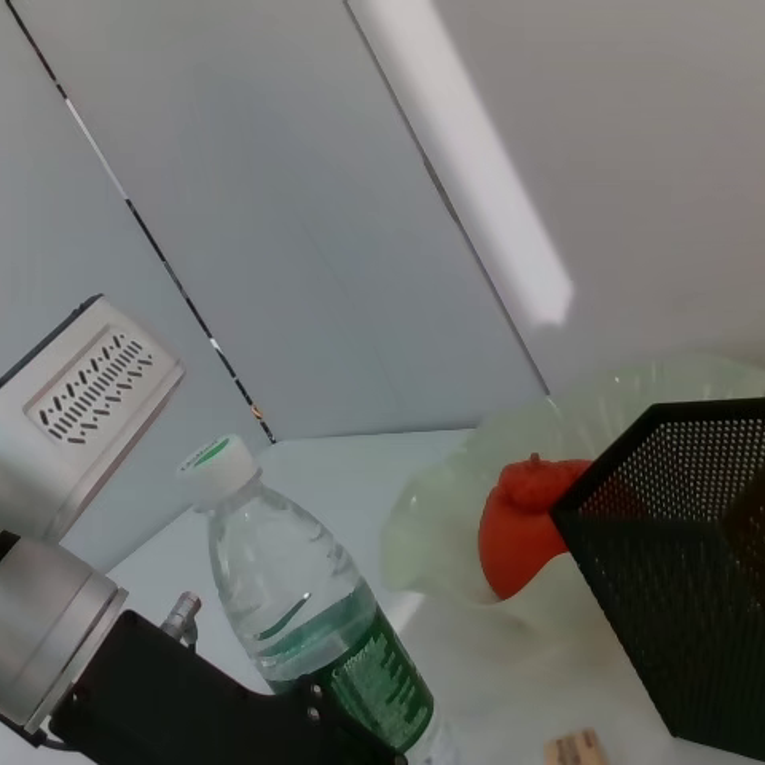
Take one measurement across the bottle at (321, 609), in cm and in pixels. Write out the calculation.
Actual size ≈ 5.7 cm
Endpoints: (249, 654), (365, 583)
Size in pixels = √((365 - 249)² + (654 - 583)²) = 136 px
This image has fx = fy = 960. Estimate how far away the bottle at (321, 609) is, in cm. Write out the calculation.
Depth = focal length · actual size / size in pixels = 960 · 5.7 / 136 = 40.2 cm
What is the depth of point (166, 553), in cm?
88.8
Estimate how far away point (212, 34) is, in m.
0.74
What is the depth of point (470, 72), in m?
0.58
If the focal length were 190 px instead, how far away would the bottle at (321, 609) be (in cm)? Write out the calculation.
Depth = focal length · actual size / size in pixels = 190 · 5.7 / 136 = 8.0 cm
